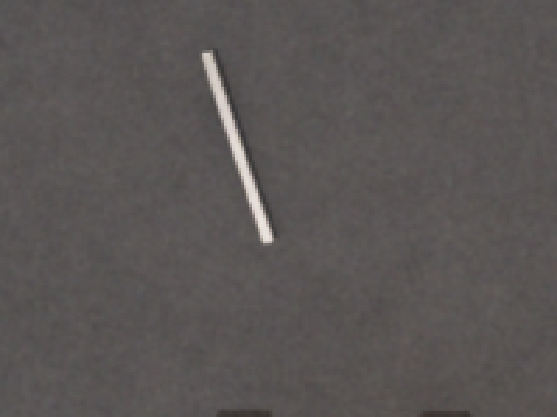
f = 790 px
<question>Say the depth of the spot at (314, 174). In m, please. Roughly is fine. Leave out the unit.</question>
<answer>0.22</answer>
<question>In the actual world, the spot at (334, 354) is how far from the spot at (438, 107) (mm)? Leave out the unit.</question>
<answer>86</answer>
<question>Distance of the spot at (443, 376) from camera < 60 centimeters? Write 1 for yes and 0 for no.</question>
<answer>1</answer>
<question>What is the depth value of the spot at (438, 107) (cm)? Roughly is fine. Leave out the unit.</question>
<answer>21</answer>
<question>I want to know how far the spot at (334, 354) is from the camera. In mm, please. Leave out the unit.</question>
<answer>246</answer>
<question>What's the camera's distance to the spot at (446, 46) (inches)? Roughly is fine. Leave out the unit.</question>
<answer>8</answer>
